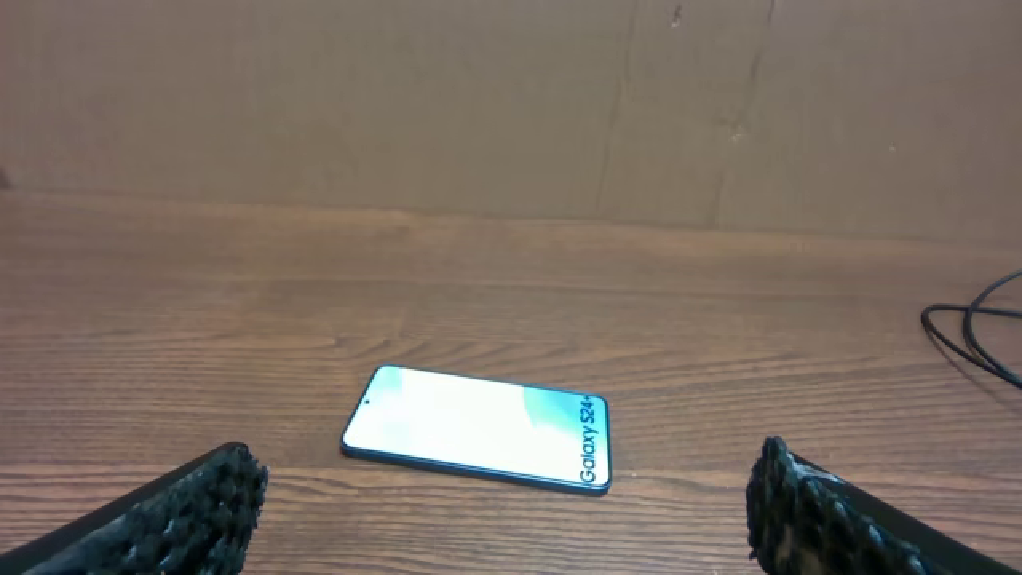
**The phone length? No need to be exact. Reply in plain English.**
It measures roughly 16 cm.

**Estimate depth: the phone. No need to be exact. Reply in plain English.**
Around 32 cm.

